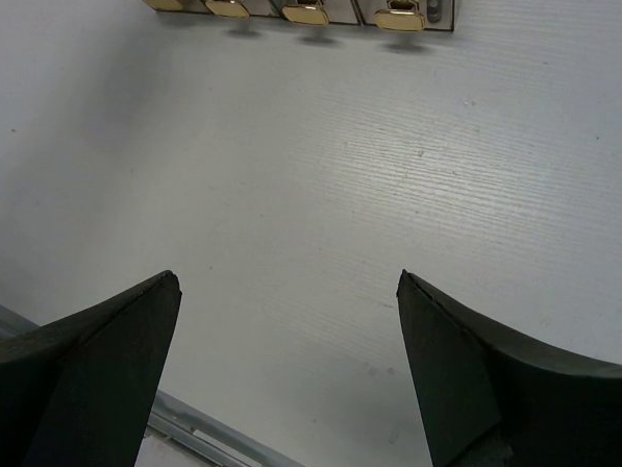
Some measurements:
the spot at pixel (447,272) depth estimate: 32.5cm
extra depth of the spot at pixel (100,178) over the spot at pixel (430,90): 11.0cm
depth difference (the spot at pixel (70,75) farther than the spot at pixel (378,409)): 14.2cm
